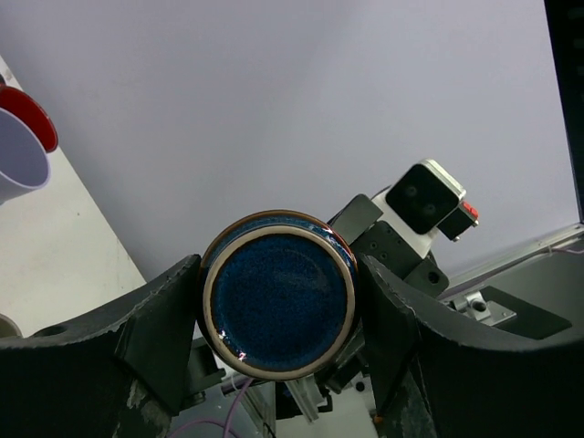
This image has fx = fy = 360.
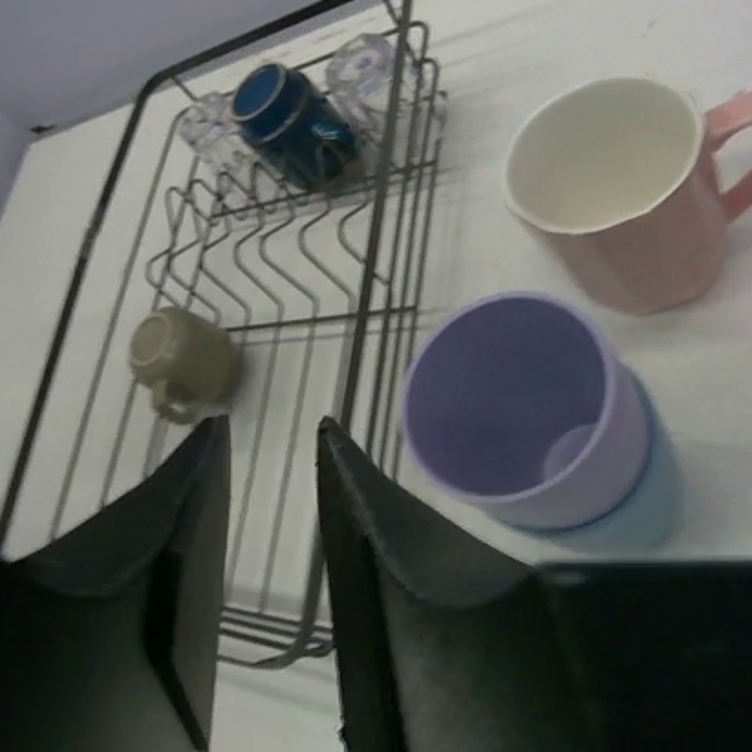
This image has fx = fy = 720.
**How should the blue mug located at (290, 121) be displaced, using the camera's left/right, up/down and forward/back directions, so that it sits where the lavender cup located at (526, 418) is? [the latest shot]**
0.101 metres right, 0.178 metres down, 0.170 metres back

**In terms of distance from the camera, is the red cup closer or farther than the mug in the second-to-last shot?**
farther

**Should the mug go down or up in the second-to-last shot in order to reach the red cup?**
up

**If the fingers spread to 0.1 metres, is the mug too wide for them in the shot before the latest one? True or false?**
false

